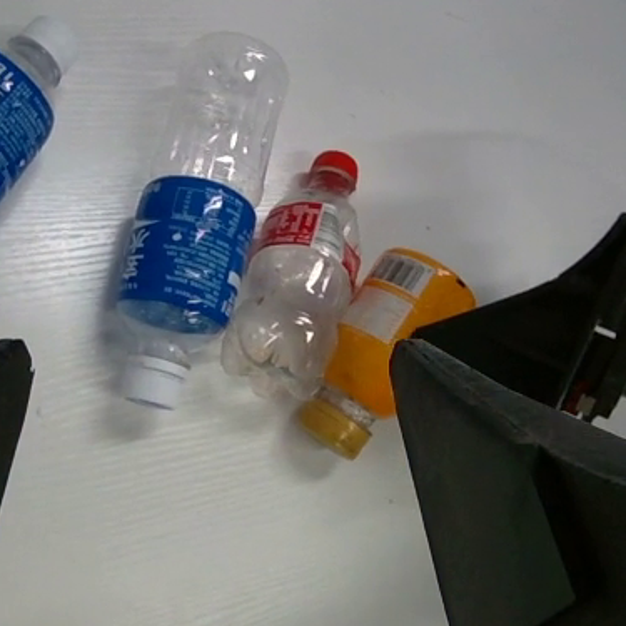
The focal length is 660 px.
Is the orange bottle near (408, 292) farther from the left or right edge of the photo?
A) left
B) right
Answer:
A
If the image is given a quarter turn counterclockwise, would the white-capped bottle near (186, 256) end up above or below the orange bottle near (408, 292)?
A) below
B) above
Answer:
A
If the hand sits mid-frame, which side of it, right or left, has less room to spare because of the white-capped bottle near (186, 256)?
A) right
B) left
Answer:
B
